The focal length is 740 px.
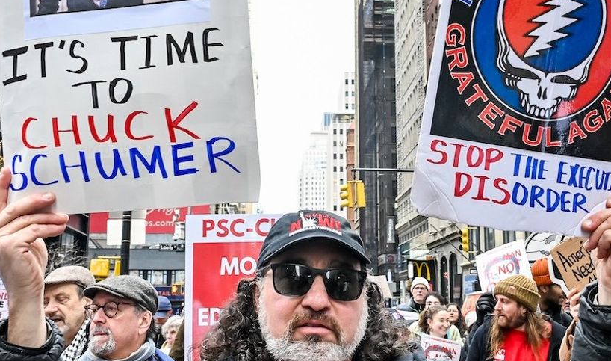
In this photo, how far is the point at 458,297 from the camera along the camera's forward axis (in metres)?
49.6

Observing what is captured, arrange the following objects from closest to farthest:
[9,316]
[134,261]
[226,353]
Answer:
[9,316], [226,353], [134,261]

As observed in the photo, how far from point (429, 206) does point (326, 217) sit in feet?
1.50

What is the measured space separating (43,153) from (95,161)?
0.20 meters

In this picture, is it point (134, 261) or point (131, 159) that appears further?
point (134, 261)

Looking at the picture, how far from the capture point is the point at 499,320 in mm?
6861

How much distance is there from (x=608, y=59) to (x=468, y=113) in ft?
2.21

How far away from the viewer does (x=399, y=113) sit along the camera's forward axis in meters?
79.7

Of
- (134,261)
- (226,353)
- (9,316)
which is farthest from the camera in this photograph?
(134,261)

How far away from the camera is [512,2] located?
3076mm

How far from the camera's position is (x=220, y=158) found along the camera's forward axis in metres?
3.04

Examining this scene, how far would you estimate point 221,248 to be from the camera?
21.7 ft

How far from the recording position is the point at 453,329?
1094cm

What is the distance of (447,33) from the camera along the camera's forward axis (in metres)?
2.95

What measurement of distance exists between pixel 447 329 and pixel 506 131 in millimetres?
7715

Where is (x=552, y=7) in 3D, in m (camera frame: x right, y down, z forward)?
(1.05, -0.73, 3.09)

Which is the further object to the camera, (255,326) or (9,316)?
(255,326)

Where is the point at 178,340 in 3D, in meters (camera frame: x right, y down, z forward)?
(-1.28, 1.60, 7.47)

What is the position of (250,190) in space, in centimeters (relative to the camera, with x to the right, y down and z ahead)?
(-22, 4, 301)

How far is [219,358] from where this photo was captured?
8.85 ft

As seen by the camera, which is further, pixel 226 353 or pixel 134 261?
pixel 134 261

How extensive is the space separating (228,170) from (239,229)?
3679mm

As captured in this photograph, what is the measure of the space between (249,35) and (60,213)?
3.31 ft
